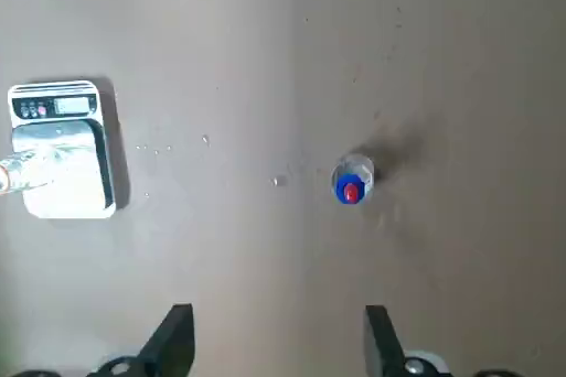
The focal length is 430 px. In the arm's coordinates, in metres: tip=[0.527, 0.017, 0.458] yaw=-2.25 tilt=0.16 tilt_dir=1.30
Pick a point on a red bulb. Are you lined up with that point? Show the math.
Red bulb: at (351, 193)
Where the gripper would land: (348, 151)
Gap right in the image: about 0.009 m
Gap up in the image: about -0.034 m
Image right, in the arm's axes = (cos(yaw), sin(yaw)) = (cos(-2.25), sin(-2.25)) = (-0.628, -0.778)
Image up, in the arm's axes = (-sin(yaw), cos(yaw)) = (0.778, -0.628)
Move = gap right * image right + gap up * image up = 0.009 * (-0.628, -0.778) + (-0.034) * (0.778, -0.628) = (-0.032, 0.014) m
Target = tip + move = (0.527, 0.017) + (-0.032, 0.014) = (0.495, 0.031) m
Distance to move = sqrt((-0.032)^2 + 0.014^2) = 0.035 m
Lined up (within 0.02 m)? 0.035 >= 0.02, so no
